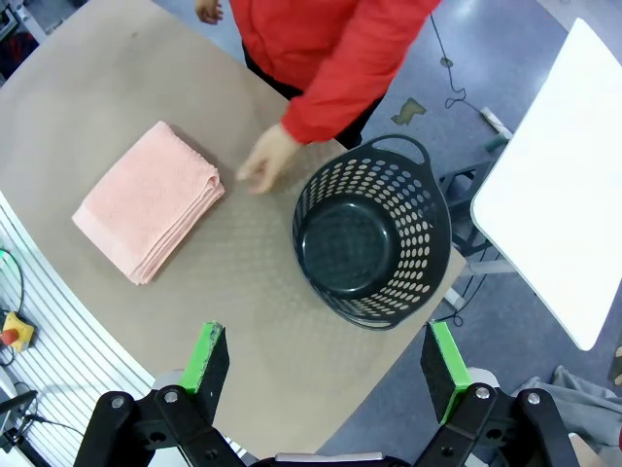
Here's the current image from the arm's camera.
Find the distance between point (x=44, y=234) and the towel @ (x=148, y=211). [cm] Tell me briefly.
Just about 27.9 centimeters.
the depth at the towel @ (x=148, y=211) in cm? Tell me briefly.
Approximately 59.9 centimeters.
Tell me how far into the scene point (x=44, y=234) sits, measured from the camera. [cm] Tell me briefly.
60.4 centimeters, roughly.
